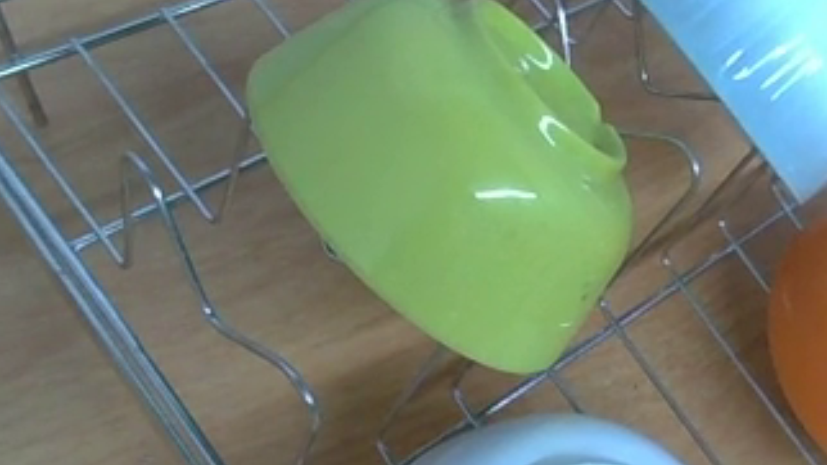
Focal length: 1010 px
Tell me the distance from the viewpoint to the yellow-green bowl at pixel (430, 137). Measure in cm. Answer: 23.1 cm
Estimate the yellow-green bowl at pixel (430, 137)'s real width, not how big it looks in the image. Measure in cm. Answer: 9.8 cm
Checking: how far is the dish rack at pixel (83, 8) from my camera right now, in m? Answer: 0.349 m
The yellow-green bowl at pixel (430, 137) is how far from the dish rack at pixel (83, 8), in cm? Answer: 19.6 cm
